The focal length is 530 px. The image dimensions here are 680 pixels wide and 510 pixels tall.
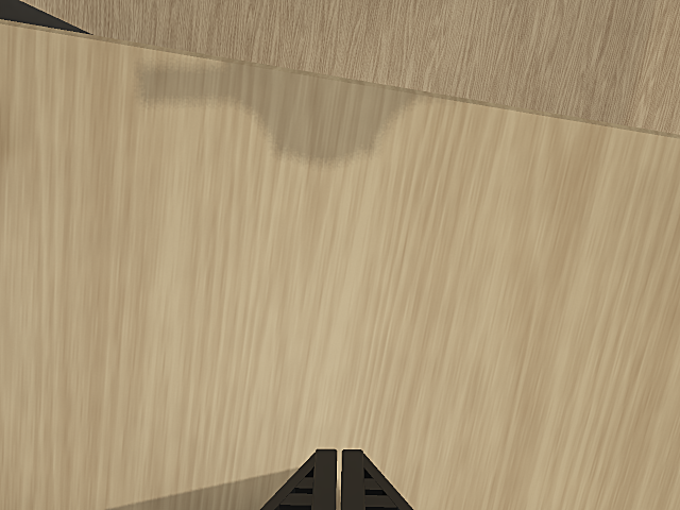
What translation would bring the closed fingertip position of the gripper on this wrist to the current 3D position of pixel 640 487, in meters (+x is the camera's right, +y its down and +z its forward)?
(0.154, 0.067, 0.142)

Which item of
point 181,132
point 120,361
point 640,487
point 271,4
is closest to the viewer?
point 181,132

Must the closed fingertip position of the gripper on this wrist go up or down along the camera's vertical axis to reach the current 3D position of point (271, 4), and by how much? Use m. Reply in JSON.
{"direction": "up", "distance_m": 0.528}

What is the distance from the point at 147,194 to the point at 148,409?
0.102m

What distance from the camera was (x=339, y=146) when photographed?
0.230 m

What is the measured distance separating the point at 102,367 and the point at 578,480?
9.47 inches

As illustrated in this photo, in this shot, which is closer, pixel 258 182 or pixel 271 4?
pixel 258 182

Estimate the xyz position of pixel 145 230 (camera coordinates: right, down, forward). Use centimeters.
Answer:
(-8.6, -1.1, 23.4)

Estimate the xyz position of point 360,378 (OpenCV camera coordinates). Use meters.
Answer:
(0.010, 0.059, 0.254)

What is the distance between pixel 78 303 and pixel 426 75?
946 mm

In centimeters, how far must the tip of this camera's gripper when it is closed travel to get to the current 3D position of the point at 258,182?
13.5

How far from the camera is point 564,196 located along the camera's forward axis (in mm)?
240

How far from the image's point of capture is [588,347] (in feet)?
0.840

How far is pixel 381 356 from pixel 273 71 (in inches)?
5.36

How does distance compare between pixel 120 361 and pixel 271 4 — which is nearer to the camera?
pixel 120 361

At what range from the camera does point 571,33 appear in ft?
3.458

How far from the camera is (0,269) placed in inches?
9.25

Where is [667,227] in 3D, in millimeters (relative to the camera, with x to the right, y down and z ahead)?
(150, -12, 245)

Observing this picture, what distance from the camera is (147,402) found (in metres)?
0.251

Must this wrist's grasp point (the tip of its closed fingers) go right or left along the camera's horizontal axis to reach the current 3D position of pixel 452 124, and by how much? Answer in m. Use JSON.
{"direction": "right", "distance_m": 0.049}

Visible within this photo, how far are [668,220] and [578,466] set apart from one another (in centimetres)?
12.9

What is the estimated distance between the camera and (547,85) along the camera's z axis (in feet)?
3.521

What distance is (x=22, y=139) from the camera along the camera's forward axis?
22.4cm

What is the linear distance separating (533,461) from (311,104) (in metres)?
0.204

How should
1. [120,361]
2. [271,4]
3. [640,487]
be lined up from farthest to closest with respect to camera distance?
1. [271,4]
2. [640,487]
3. [120,361]

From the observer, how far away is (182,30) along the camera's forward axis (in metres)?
1.020
